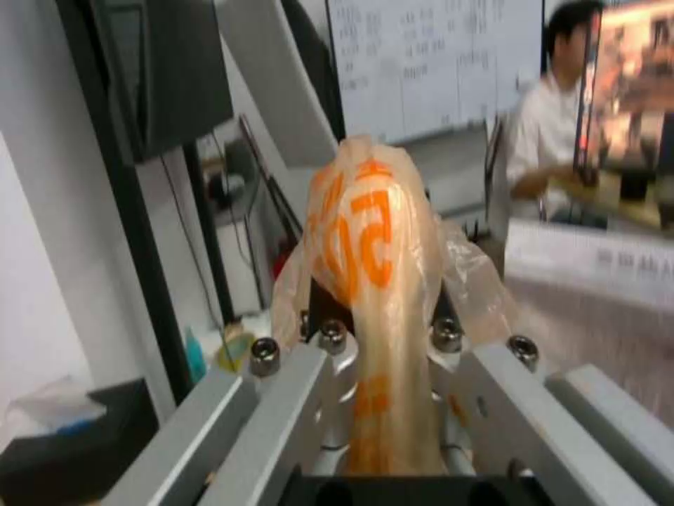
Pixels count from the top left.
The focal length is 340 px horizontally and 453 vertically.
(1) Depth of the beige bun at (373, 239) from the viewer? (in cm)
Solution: 10.2 centimeters
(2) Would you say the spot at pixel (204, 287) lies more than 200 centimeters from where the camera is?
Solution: no
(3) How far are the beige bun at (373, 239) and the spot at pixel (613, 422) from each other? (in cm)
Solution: 6.2 centimeters
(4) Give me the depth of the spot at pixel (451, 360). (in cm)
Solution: 9.2 centimeters
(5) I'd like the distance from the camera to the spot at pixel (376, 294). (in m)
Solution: 0.098 meters
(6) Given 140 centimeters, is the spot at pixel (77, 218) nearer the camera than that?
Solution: yes
